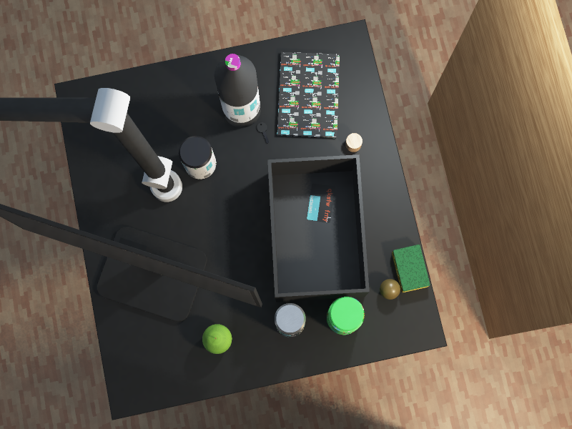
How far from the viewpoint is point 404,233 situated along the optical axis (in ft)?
6.248

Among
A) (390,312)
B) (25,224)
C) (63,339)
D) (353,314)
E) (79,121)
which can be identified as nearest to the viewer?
(79,121)

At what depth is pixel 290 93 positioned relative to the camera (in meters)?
1.958

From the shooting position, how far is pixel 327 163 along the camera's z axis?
184.8 cm

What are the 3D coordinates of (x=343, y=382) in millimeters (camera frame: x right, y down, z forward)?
(185, 538, 2674)

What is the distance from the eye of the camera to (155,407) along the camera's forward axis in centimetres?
183.5

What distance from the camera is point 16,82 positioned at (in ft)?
9.441

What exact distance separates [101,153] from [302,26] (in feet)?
3.924

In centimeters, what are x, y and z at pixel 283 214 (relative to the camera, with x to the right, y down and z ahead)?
(-0.6, -0.1, 191.2)

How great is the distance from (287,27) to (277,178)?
3.717ft

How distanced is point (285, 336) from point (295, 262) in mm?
167

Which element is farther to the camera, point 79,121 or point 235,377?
point 235,377

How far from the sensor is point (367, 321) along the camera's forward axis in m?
1.867

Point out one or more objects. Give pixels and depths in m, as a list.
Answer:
- cylinder [353, 142]: 1.915 m
- bottle [238, 90]: 1.718 m

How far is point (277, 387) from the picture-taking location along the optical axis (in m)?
2.673

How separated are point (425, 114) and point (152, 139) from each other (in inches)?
47.30

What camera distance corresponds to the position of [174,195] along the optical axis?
1.893m

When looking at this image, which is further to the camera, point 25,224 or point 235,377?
point 235,377
